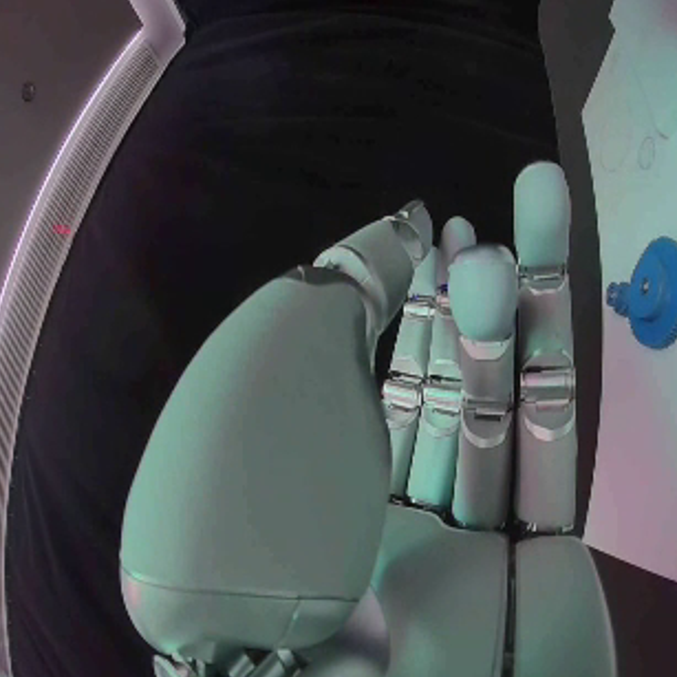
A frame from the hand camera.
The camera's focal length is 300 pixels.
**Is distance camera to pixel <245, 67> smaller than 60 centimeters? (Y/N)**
N

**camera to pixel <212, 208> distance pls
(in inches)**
About 36.0 inches.

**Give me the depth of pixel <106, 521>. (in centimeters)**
The depth is 81.4 centimeters.

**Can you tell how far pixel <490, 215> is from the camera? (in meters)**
I'd estimate 0.703 meters.

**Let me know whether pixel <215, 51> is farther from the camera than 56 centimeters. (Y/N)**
Y

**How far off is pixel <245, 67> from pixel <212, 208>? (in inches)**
The distance is about 23.8 inches.

